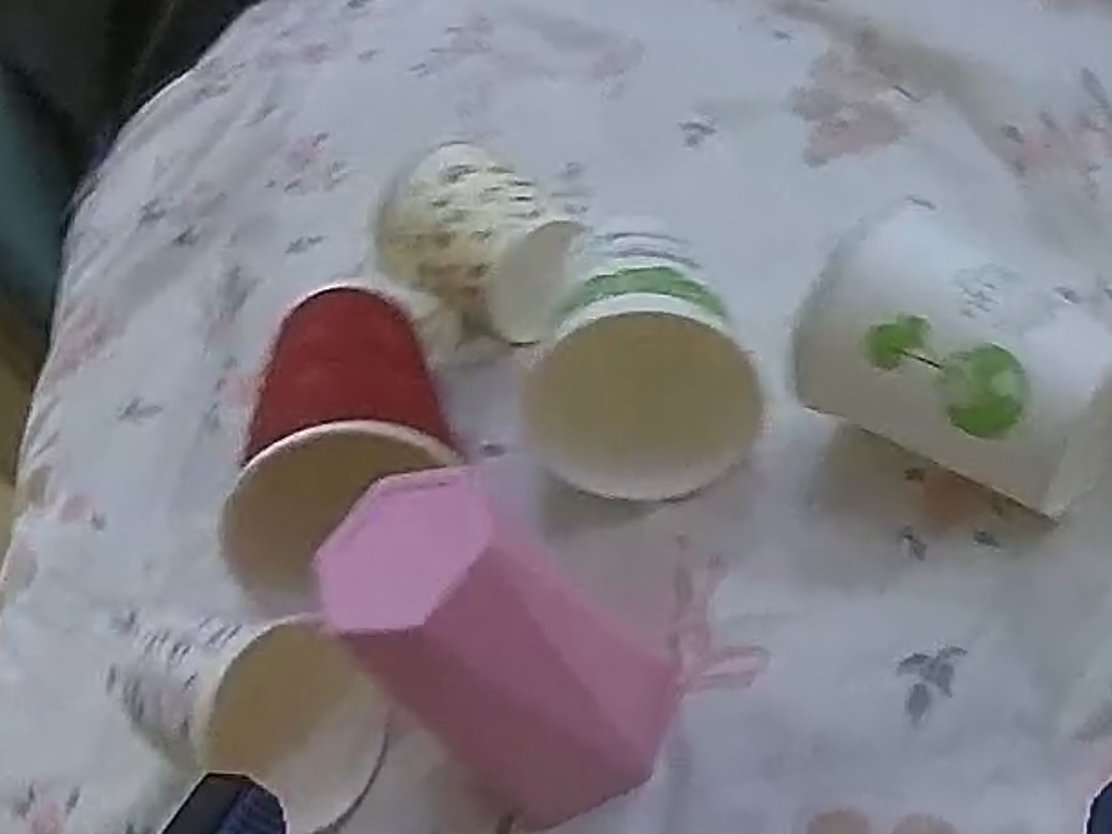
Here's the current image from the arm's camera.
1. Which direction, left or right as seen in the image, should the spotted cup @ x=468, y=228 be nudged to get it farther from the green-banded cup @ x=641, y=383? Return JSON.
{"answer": "left"}
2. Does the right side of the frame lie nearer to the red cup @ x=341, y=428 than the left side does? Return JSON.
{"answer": "no"}
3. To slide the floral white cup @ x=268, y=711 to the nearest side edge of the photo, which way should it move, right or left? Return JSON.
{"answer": "left"}
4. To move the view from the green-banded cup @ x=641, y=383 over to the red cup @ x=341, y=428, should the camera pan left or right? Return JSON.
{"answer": "left"}
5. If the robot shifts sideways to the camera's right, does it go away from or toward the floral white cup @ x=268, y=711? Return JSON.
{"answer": "away from"}
